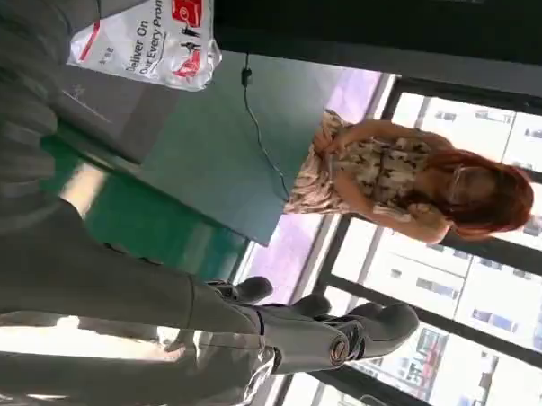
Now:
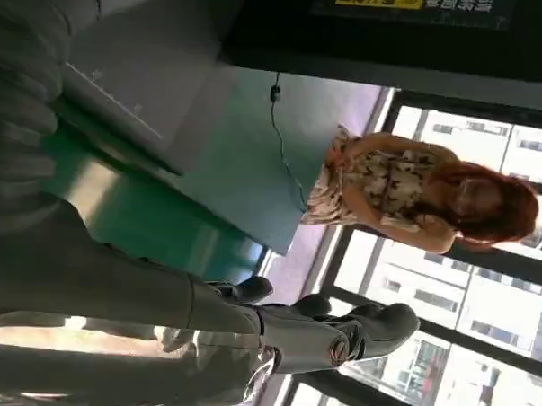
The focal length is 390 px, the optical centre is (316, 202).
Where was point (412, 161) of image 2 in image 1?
[405, 149]
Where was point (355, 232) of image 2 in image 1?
[353, 220]
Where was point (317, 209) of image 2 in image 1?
[307, 198]
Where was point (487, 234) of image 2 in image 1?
[481, 224]
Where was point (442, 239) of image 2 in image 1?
[435, 228]
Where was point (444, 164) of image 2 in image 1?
[437, 152]
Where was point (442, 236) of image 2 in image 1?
[435, 225]
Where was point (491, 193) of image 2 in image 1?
[485, 182]
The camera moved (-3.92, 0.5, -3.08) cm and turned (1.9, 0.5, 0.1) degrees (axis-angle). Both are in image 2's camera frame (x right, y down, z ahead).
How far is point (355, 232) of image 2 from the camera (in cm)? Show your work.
In image 1: (353, 220)
Lens distortion: small
Corrected for the turn = (353, 220) rotated by (-1.9, -0.5, -0.1) degrees = (350, 233)
Shift in x = 350 - 355 = -5 px, too small to triangulate
Depth by eye ≈ 294.3 cm
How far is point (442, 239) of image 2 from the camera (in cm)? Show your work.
In image 1: (435, 228)
Lens distortion: small
Corrected for the turn = (435, 228) rotated by (-1.9, -0.5, -0.1) degrees = (432, 241)
Shift in x = 432 - 442 = -10 px
Pixels from centre = 432 - 316 = 116 px
Depth = (focal length * move right - pixels from centre * move ahead) / shift = (390 * (-3.92) - 116 * (-3.08)) / (-10) = (-1528.8 - (-357.28)) / (-10) = -1171.52 / (-10) = 117.2 cm
